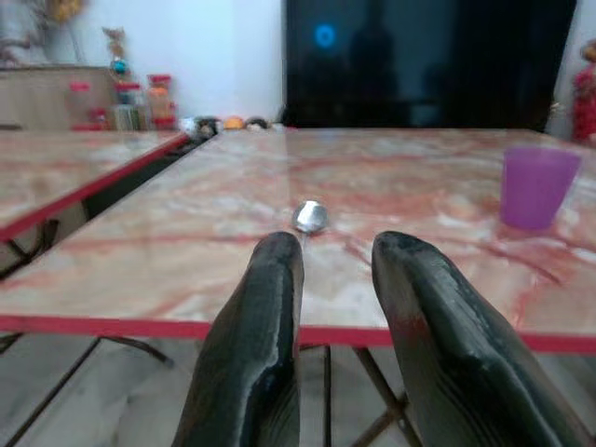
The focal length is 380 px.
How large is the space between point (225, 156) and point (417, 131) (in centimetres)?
49.2

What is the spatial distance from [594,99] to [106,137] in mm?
1542

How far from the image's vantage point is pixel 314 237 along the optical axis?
0.392m

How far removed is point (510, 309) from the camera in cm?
28.1

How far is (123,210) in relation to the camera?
18.63 inches

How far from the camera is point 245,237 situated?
0.396m

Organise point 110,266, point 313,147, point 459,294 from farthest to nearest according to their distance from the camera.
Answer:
point 313,147
point 110,266
point 459,294

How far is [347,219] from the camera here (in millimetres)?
433

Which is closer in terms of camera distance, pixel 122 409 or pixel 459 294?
pixel 459 294

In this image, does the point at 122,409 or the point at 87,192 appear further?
the point at 122,409

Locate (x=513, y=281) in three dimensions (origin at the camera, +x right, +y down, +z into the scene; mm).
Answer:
(180, 49, 315)

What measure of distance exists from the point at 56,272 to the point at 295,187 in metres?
0.312

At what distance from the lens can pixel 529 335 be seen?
256mm

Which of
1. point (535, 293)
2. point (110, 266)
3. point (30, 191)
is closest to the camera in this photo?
point (535, 293)

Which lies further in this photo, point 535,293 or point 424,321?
point 535,293

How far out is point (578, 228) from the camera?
40.8 cm

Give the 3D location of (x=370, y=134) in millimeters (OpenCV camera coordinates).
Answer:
(175, -212, 913)

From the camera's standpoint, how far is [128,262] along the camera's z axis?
1.156 ft

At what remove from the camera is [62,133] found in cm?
97.6

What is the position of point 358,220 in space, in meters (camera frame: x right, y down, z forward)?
(0.069, -0.002, 0.429)

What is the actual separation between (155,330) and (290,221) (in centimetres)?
20.0

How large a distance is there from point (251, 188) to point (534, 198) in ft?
1.140

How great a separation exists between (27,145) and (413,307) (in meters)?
1.048
